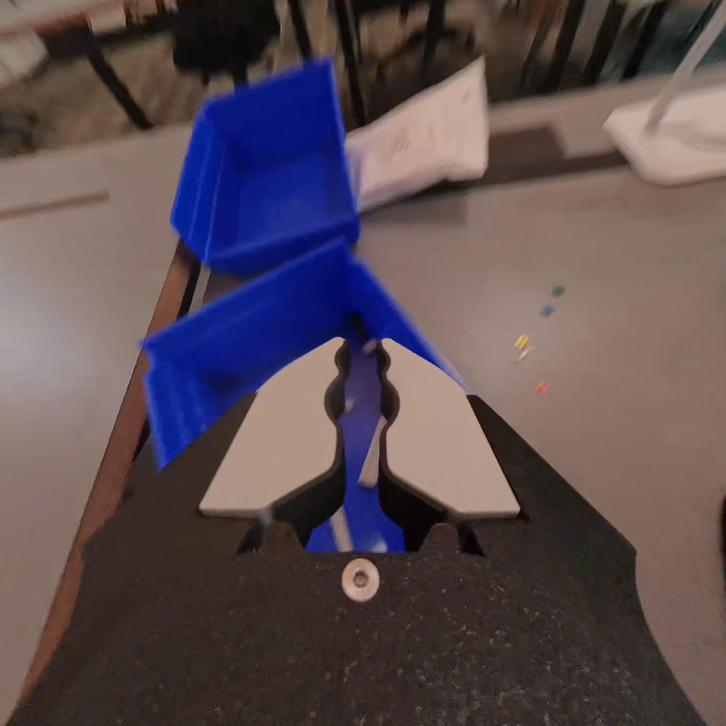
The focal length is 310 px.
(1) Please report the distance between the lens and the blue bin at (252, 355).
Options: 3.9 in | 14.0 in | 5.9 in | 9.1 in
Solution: 14.0 in
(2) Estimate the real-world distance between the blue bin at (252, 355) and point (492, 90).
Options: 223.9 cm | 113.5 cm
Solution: 223.9 cm
